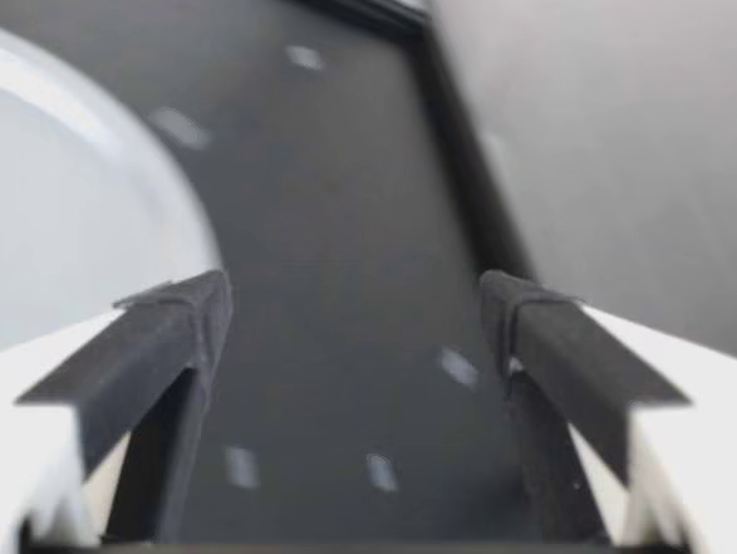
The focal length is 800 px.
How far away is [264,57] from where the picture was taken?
586mm

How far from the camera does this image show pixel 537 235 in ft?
2.037

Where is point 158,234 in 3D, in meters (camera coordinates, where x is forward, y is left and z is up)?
(0.421, 0.110, 0.023)

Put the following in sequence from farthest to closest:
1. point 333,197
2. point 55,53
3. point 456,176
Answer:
point 456,176 → point 333,197 → point 55,53

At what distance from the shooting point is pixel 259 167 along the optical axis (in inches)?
20.27

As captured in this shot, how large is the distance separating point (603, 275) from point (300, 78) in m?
0.264

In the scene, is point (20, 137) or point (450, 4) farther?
point (450, 4)

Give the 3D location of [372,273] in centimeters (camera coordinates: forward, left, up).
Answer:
(52.6, -0.2, 0.2)

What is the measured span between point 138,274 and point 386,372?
0.160 meters

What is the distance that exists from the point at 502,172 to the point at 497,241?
0.234 feet

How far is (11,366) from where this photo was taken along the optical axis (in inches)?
3.04

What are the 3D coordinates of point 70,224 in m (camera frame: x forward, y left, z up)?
(0.397, 0.148, 0.026)

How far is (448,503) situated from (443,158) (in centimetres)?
30.6

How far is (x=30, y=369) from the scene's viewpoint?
76 millimetres

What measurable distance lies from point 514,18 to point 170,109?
328 mm

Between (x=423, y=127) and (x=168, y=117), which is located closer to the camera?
(x=168, y=117)

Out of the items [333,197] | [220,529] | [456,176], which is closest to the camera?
[220,529]

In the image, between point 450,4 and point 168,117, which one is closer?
point 168,117

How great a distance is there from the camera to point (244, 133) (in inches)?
20.61

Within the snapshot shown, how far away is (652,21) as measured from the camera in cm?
57.4

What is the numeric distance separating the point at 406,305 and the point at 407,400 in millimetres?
73

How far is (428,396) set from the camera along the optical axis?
495mm

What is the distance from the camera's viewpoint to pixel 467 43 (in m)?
0.716
